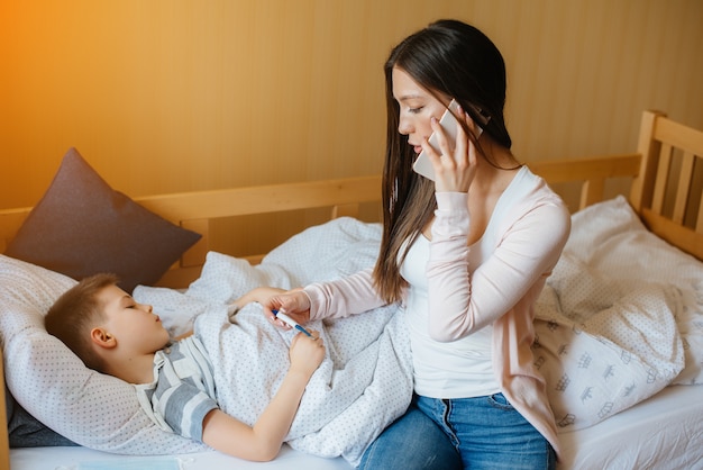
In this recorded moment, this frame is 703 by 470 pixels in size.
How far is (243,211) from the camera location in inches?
85.8

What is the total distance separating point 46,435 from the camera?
1558mm

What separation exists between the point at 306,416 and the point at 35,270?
0.64m

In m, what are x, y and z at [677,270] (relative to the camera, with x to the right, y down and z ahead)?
(0.80, 0.09, 2.26)

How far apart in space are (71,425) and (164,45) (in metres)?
1.07

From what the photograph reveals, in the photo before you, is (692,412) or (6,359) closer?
(6,359)

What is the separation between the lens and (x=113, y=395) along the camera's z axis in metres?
1.54

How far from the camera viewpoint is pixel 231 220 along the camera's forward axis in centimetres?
254

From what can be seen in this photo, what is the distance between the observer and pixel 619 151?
3012 mm

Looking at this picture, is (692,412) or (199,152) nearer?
(692,412)

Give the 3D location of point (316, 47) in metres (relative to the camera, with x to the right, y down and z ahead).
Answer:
(-0.09, -0.49, 2.43)

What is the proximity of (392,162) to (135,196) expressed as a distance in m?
0.94

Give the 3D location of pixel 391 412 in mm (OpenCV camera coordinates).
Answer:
(70, 311, 1624)

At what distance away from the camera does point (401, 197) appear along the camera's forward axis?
1688 mm

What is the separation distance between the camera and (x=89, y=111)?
2.23m

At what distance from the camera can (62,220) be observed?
1.94m

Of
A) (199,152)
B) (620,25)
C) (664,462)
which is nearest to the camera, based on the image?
(664,462)

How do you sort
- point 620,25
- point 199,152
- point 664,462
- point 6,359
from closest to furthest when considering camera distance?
point 6,359, point 664,462, point 199,152, point 620,25

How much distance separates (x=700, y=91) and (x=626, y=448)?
169 cm

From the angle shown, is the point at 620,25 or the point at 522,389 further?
the point at 620,25

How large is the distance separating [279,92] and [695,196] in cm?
154

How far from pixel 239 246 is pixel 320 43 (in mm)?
605

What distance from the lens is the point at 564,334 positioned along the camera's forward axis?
5.96 ft
